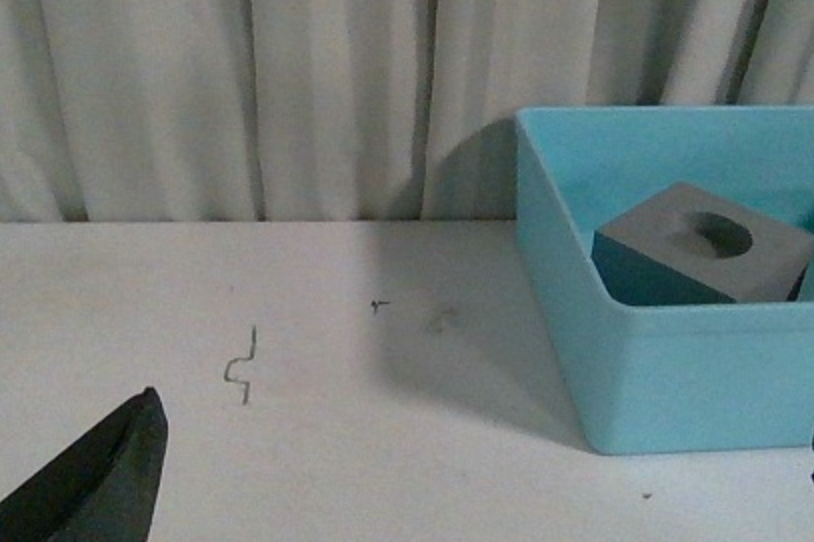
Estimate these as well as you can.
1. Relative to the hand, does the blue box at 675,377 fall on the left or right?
Right
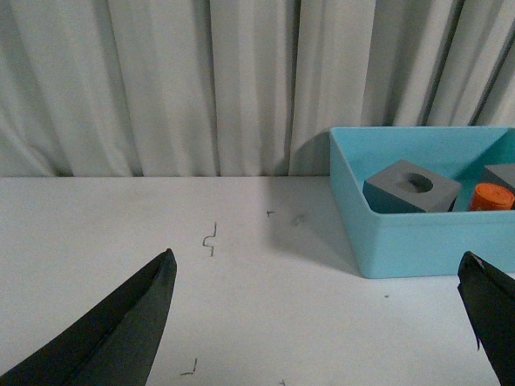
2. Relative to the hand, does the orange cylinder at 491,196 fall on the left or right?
Right
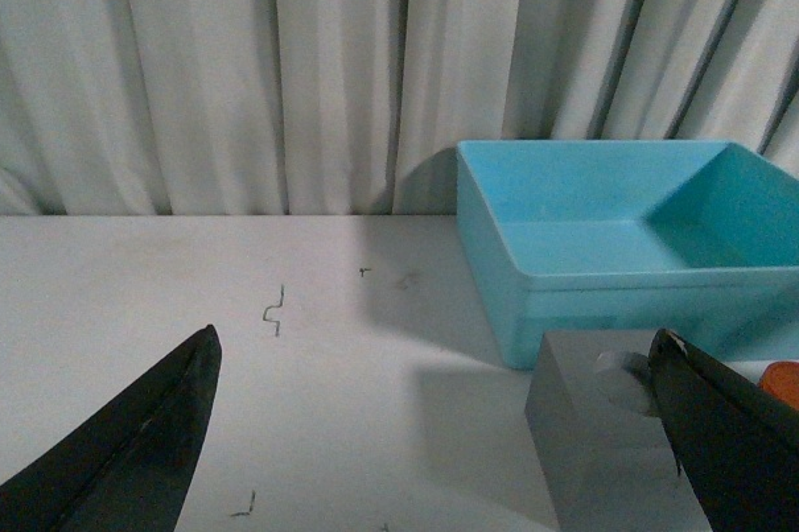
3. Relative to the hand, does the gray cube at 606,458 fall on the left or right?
Right
